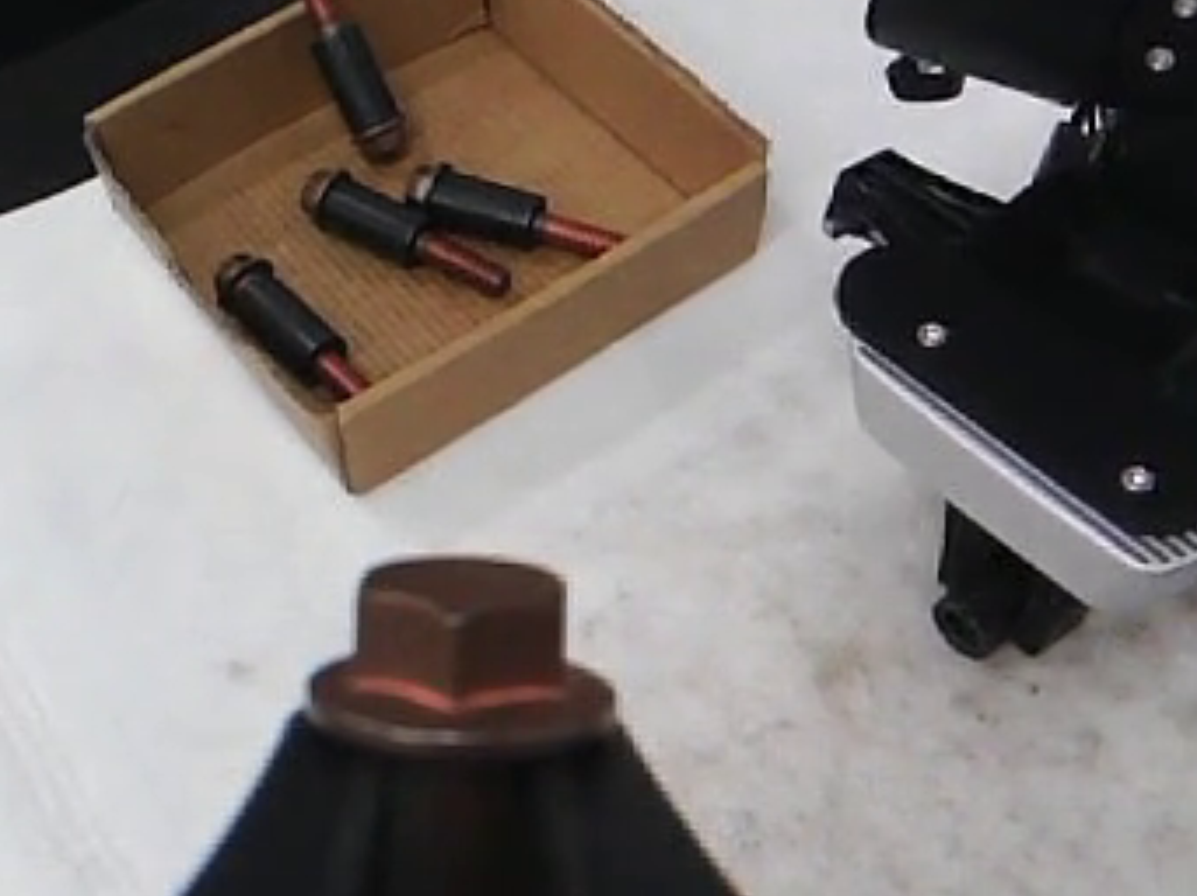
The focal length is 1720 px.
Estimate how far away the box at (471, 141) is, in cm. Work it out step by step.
Real size: about 16.0 cm
Edges: (231, 335), (624, 19)
Apparent size = sqrt((624 - 231)^2 + (335 - 19)^2) = 504 px
Distance = focal length * real size / apparent size = 1720 * 16.0 / 504 = 54.6 cm
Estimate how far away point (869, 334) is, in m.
0.324
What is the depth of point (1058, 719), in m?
0.426
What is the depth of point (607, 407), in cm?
50.0
